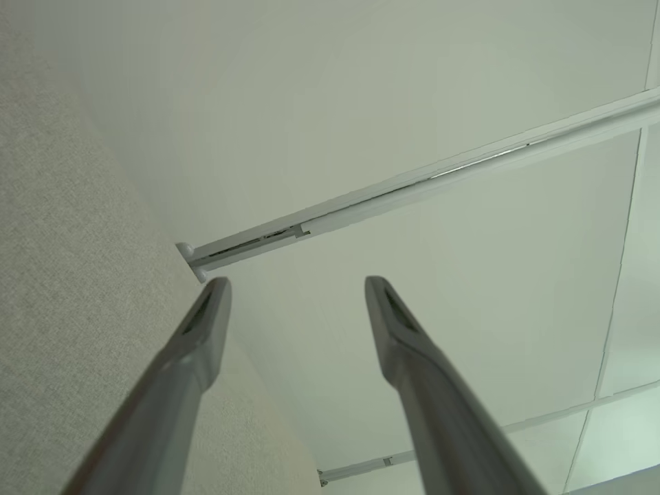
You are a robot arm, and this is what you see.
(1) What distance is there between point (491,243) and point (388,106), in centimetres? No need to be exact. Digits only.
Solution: 43
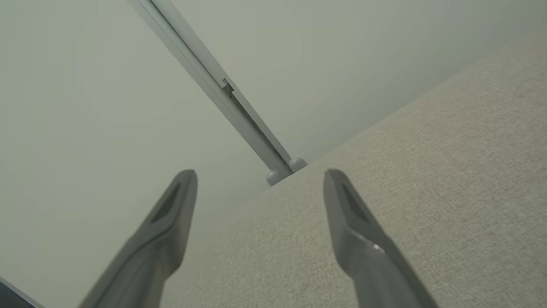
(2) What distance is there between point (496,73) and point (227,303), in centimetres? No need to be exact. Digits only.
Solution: 40
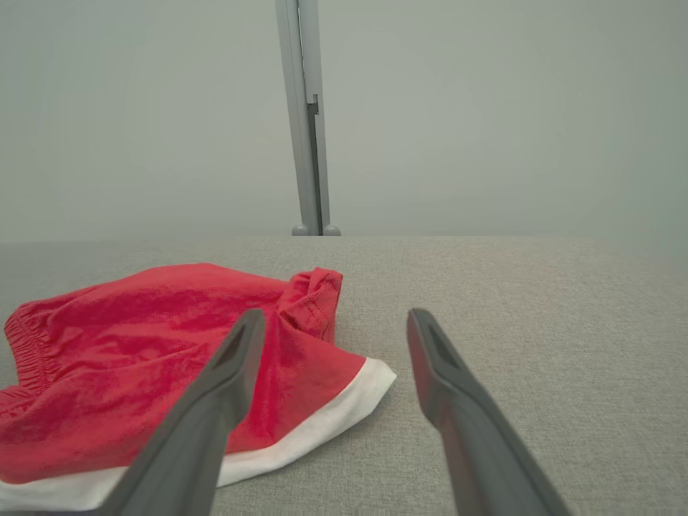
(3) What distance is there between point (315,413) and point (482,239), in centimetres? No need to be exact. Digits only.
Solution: 36
